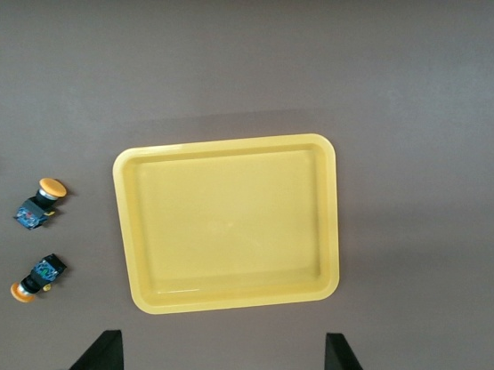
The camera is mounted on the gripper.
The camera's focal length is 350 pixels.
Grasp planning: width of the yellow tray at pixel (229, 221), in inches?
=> 13.2 in.
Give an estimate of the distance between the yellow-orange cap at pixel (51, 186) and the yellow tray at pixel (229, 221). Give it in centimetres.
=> 27.7 cm.
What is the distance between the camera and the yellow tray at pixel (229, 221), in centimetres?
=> 55.9 cm.
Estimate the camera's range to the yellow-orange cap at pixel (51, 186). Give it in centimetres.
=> 52.0 cm.
